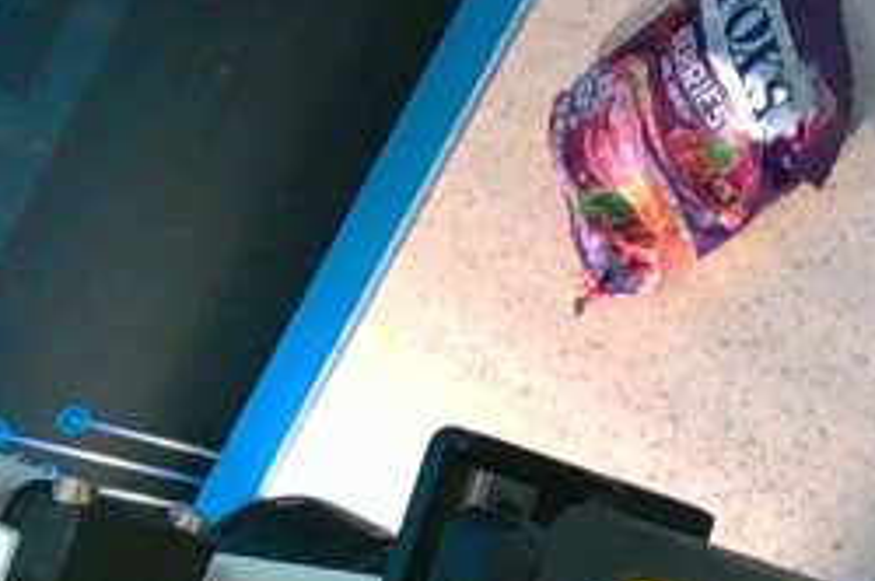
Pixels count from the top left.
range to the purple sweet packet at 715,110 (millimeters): 559
